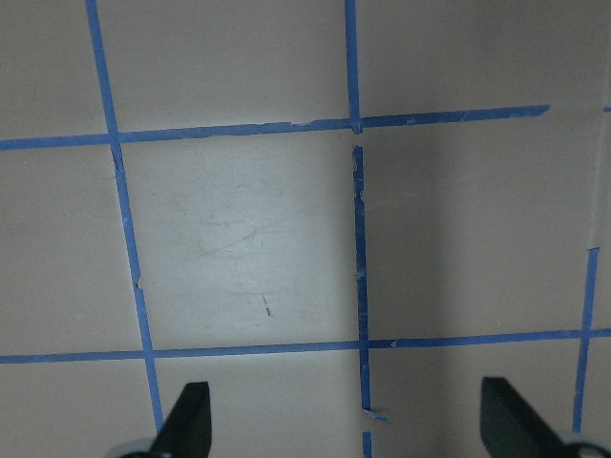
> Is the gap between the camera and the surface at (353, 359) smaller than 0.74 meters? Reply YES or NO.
YES
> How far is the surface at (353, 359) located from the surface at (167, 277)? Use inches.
about 8.8 inches
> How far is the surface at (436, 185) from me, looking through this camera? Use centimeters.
about 44.4 centimeters
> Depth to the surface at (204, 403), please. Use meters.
about 0.137 meters
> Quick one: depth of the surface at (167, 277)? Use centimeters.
about 47.5 centimeters
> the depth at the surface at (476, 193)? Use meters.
about 0.445 meters
